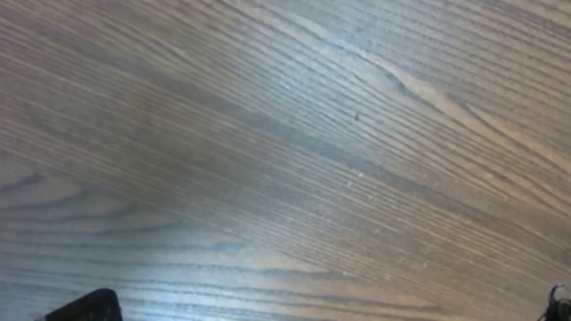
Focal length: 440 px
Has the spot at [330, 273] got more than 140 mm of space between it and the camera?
yes

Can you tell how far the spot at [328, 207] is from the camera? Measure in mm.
331 mm

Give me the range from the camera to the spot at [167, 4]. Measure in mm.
292 mm

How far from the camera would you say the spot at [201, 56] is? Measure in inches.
11.8 in

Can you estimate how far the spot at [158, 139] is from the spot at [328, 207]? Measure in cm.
13.1 cm

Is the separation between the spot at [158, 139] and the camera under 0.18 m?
no

